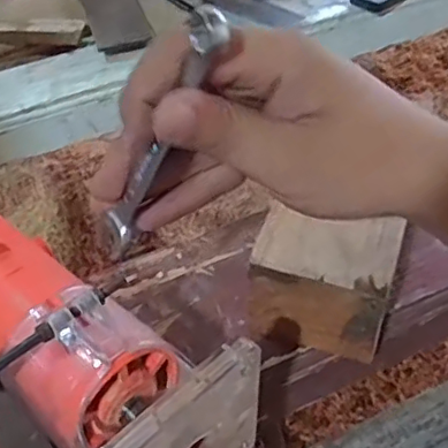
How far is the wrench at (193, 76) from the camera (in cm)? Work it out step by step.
Edges: (217, 10), (111, 258)
Actual size parallel to the image plane ~ 11.0 cm
Size in the image = sqrt((217 - 111)**2 + (258 - 10)**2) = 270 px
Focal length ~ 640 px
Distance = focal length * actual size / size in the image = 640 * 11.0 / 270 = 26.1 cm
